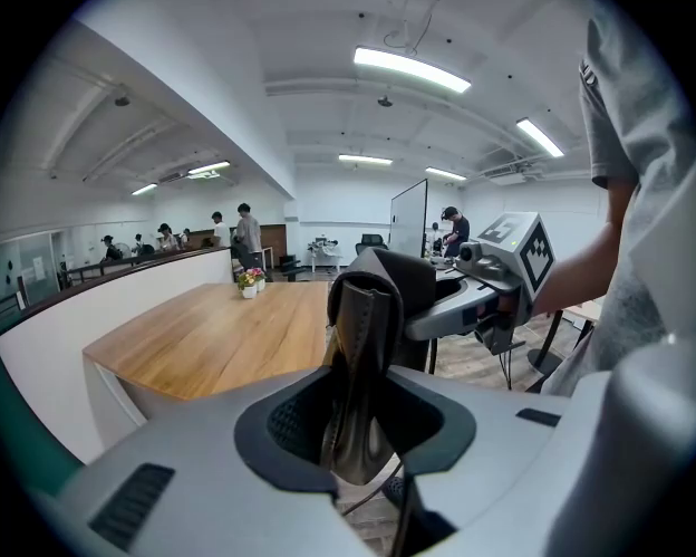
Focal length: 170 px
Which lies at a shorter distance from the camera: the surface at <291, 218> or the surface at <360, 247>?
surface at <360, 247>

How distant is the surface at <373, 335> from the surface at <358, 239> (m)? Leave out the unit.
5.14

What's the depth of the surface at <341, 245> in this frame (m)? Leave out the unit.
5.08

Now find how far the surface at <424, 299> is from the surface at <360, 247>. Answer in m. Leave out the unit.
2.37

The surface at <373, 335> — depth (m)? Leave out the unit.
0.09

